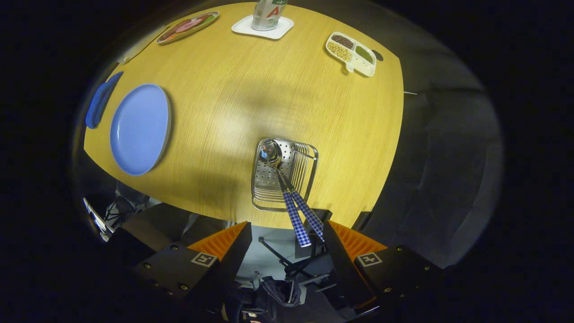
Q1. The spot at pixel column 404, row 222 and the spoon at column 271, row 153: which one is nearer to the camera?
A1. spoon at column 271, row 153

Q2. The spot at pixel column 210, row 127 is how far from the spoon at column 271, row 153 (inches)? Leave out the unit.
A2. 5.0

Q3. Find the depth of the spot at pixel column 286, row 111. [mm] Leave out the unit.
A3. 254

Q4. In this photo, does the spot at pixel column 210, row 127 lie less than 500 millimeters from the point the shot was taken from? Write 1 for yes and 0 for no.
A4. 1

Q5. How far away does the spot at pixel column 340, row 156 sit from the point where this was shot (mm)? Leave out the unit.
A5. 306

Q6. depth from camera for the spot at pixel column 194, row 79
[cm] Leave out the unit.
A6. 19.0

